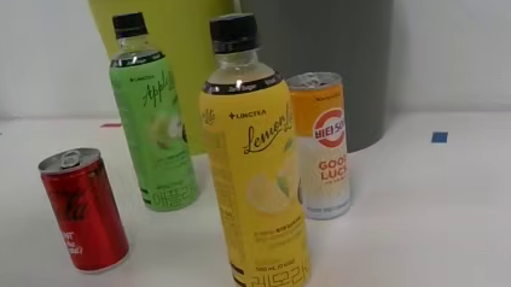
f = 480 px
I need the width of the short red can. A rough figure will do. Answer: 2 inches
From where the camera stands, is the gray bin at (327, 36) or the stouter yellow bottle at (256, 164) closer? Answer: the stouter yellow bottle
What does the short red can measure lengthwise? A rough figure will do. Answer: 4 inches
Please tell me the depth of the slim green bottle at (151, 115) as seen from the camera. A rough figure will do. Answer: 19 inches
